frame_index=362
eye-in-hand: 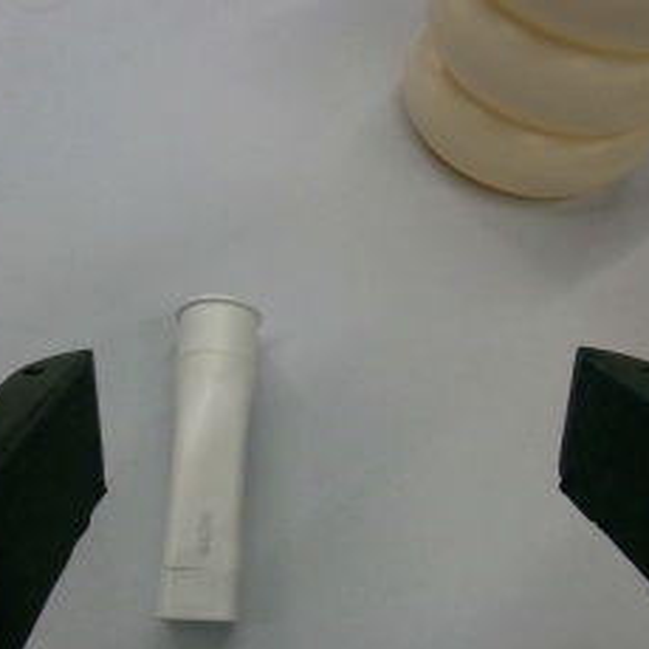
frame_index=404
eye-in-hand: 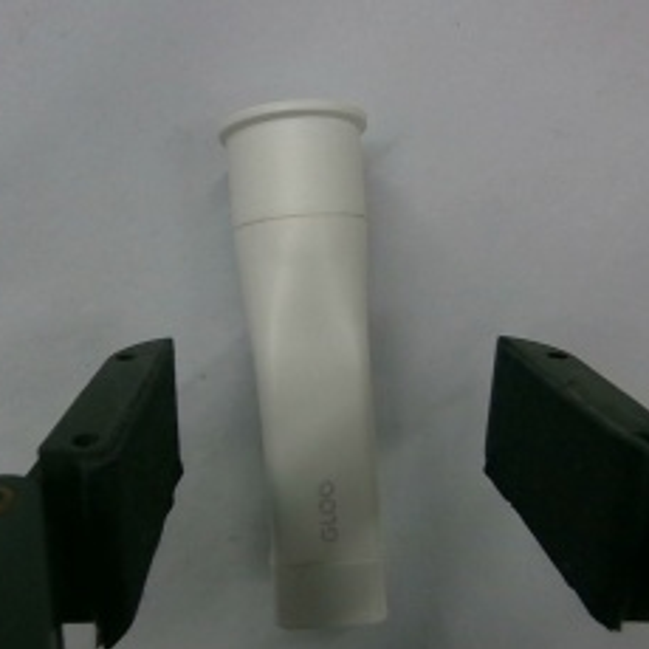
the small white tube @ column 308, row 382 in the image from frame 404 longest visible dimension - 9 centimeters
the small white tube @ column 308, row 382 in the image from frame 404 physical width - 2 centimeters
